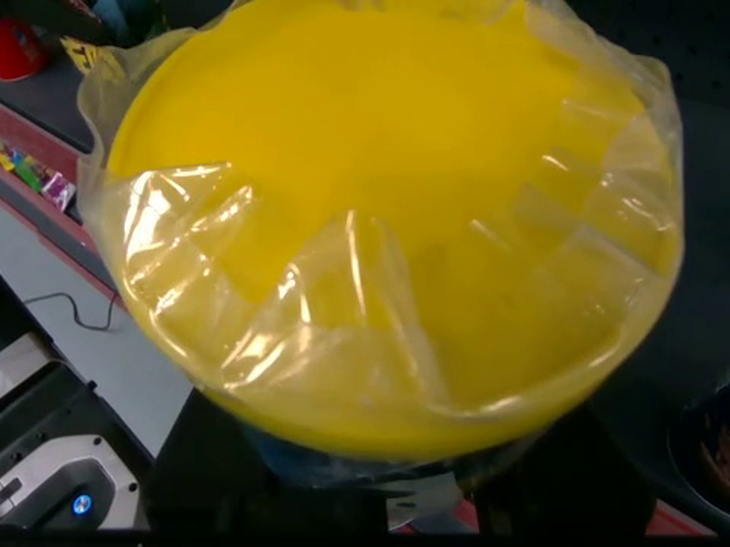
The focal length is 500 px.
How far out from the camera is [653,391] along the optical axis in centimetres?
27.9

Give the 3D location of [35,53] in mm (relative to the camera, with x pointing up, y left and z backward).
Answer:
(257, 384, -551)

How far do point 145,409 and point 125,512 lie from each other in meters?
1.00

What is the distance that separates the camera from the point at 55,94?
0.52 meters

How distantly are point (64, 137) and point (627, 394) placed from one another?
527 millimetres

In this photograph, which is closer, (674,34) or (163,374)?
(674,34)

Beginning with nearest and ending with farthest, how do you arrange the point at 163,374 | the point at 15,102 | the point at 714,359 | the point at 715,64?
the point at 714,359 < the point at 715,64 < the point at 15,102 < the point at 163,374

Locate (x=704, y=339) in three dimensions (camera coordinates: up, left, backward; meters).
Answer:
(-0.037, -0.189, -0.292)

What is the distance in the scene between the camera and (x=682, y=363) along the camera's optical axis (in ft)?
0.94

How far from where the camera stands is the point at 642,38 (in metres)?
0.39

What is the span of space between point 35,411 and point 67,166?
0.25 meters

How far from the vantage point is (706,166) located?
36.0 centimetres

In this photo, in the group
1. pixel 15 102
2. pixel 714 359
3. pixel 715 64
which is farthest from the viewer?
pixel 15 102

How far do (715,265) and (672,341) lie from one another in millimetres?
62

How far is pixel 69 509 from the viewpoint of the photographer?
41.5 centimetres

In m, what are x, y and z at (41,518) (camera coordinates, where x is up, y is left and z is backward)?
(-0.214, 0.281, -0.410)

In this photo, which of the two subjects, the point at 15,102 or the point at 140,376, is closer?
the point at 15,102

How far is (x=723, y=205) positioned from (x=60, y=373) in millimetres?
573

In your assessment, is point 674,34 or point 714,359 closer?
point 714,359

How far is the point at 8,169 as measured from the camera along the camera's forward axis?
109.6cm

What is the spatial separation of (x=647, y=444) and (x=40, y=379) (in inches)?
19.96

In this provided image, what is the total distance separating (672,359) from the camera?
28.8 cm

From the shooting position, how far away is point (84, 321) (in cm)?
145.3
